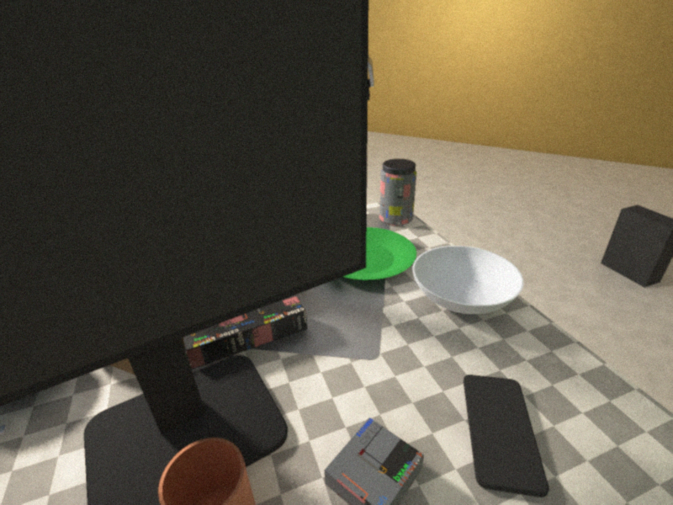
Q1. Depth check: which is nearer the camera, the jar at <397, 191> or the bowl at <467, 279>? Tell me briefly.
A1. The bowl is closer to the camera.

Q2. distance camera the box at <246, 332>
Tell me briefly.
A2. It's 58.8 cm away.

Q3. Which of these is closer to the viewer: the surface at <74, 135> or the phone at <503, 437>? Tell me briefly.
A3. Going with the surface at <74, 135>.

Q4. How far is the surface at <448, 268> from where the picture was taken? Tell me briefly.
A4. Looks like 75.2 cm.

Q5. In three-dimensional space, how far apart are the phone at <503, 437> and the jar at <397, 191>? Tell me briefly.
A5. It comes to 56.1 cm.

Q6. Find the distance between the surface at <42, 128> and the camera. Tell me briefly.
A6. It's about 28.2 cm away.

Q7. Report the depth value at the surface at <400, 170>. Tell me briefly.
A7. Estimated at 86.7 cm.

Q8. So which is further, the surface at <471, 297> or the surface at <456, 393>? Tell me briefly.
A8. It's the surface at <471, 297>.

